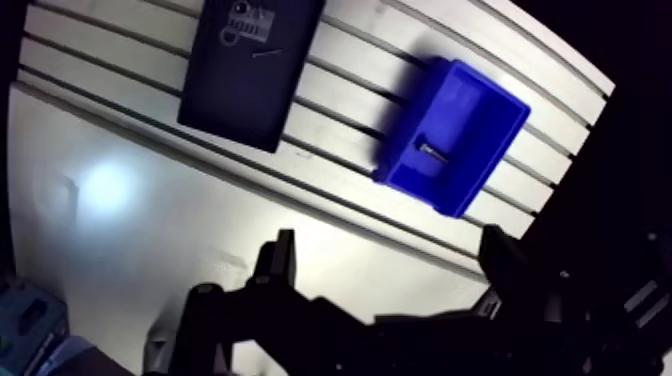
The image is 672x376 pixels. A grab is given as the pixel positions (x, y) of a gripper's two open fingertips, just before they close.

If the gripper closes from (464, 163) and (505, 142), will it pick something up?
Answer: No

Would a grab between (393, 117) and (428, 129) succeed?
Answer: Yes

